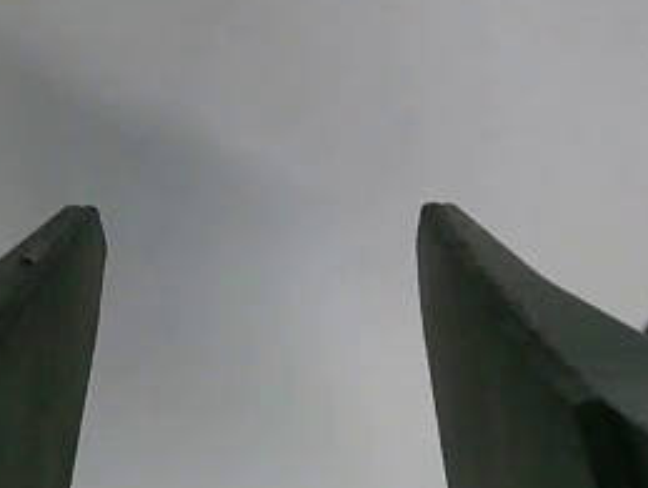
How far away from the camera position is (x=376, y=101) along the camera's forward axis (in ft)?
0.755

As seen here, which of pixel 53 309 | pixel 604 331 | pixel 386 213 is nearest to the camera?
pixel 604 331

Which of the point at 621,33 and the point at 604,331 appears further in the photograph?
the point at 621,33

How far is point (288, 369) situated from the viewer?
0.251m

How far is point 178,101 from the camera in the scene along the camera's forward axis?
0.741 feet

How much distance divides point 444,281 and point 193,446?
0.142 metres

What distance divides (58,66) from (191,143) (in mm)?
36

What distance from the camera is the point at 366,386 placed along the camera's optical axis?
254mm

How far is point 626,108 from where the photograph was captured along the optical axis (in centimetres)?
23.6

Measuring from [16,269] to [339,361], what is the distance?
5.71 inches

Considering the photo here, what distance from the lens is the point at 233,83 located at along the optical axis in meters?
0.226

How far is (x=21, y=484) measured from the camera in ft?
0.346

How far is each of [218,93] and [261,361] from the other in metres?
0.069

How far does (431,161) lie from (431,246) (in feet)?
0.317

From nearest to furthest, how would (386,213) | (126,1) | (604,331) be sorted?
(604,331) < (126,1) < (386,213)

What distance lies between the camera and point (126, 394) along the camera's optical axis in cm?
24.9

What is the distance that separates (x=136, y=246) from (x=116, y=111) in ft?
0.110

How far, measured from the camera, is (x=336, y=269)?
243 mm

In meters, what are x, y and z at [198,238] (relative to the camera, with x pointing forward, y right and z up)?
(0.238, -0.030, 0.002)

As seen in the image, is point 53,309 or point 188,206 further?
point 188,206

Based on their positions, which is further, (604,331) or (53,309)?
(53,309)

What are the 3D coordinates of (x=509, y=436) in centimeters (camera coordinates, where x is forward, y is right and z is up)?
(10.0, 1.8, -1.8)

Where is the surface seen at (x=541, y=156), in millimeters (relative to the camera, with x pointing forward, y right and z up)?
(238, 52, 21)
